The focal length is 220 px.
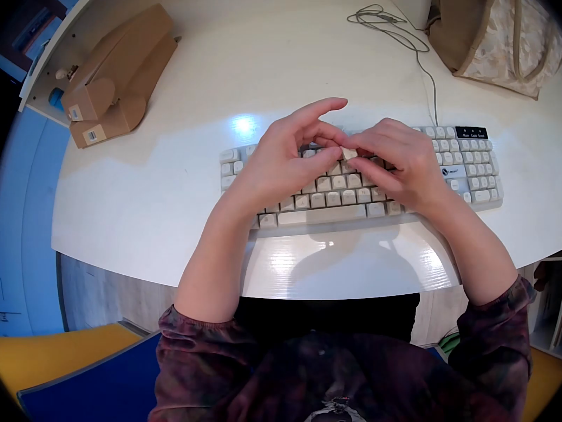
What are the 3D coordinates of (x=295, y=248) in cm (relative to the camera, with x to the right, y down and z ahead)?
(1.9, 4.7, 27.3)

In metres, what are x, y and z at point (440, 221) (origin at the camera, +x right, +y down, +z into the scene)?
(0.175, 0.013, 0.190)

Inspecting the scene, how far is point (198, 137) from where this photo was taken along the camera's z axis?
1.107ft

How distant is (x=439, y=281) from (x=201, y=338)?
0.318 m

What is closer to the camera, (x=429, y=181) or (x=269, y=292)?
(x=429, y=181)

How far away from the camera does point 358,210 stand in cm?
24.1

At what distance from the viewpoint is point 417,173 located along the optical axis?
165 millimetres

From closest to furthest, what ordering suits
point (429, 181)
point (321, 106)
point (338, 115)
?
1. point (429, 181)
2. point (321, 106)
3. point (338, 115)

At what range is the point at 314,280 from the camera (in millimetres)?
263

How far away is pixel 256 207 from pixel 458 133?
0.302 metres

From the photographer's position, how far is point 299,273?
0.268 meters

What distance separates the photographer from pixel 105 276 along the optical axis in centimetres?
128.2

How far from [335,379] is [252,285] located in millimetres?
168

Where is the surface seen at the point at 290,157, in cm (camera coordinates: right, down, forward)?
(0.8, -4.9, 19.5)

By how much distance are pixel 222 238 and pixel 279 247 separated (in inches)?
3.75

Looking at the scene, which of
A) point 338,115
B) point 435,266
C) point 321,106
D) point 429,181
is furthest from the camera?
point 338,115

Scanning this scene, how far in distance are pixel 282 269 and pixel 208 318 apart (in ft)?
0.382

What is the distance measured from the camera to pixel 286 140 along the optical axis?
18.7cm

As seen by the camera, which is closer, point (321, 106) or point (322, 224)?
point (321, 106)

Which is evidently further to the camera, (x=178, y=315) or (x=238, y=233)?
(x=178, y=315)

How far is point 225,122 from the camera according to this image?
32.8cm

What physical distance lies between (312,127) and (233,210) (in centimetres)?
11.4

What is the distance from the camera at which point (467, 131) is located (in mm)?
215
